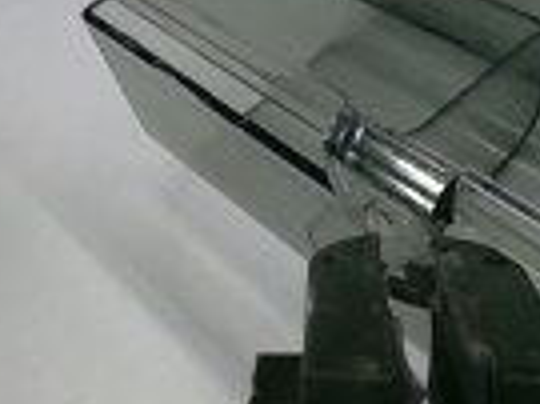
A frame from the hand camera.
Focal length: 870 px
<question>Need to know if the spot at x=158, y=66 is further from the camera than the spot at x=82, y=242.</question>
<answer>nope</answer>
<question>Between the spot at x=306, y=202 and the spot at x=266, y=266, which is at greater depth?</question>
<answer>the spot at x=266, y=266</answer>
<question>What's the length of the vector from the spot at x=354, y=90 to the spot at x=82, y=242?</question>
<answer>7.0 cm</answer>
